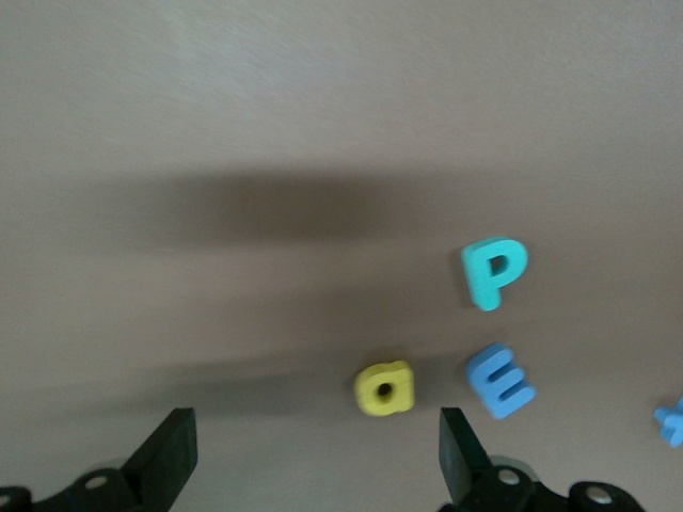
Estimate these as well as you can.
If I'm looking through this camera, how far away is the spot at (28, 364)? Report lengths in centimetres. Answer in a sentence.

Seen from the camera, the spot at (28, 364) lies at a depth of 16.9 cm.

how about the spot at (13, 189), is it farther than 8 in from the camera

no

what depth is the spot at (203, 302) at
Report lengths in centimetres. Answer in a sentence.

From where the picture was taken, the spot at (203, 302) is about 17.2 cm away.

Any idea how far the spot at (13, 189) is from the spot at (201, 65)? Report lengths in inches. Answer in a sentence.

The distance from the spot at (13, 189) to the spot at (201, 65) is 3.2 in.

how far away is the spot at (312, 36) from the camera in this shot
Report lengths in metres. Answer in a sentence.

The spot at (312, 36) has a depth from the camera of 0.149 m.

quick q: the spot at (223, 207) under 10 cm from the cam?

no

